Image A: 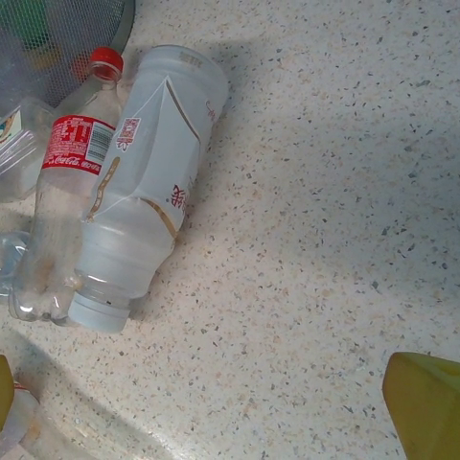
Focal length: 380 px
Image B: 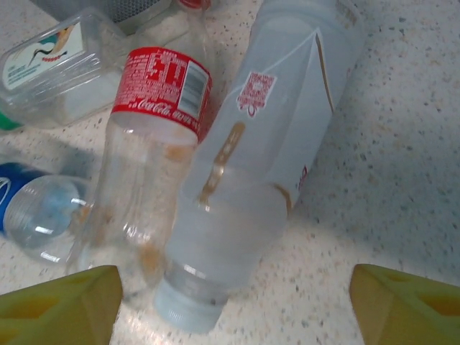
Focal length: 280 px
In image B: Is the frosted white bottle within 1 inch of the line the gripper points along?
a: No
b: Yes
b
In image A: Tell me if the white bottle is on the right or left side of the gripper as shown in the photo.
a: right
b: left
b
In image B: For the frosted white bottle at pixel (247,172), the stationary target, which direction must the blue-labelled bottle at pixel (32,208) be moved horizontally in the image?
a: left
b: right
b
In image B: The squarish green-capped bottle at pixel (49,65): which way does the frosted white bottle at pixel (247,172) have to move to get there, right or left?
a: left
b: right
a
